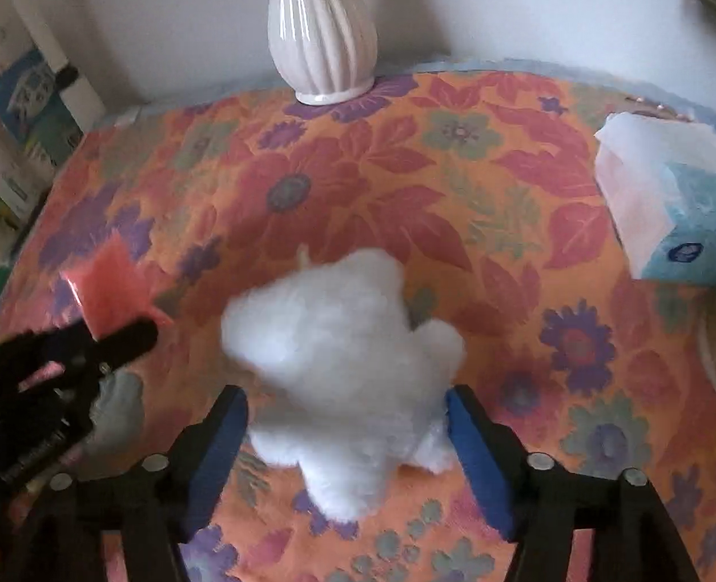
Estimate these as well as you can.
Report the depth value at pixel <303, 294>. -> Maybe 12.5 centimeters.
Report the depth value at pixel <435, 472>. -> Maybe 11.7 centimeters.
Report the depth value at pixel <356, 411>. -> Maybe 10.5 centimeters.
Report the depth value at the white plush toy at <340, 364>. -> Maybe 11.1 centimeters.
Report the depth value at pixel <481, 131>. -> Maybe 22.5 centimeters.
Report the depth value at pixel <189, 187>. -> Maybe 24.5 centimeters.
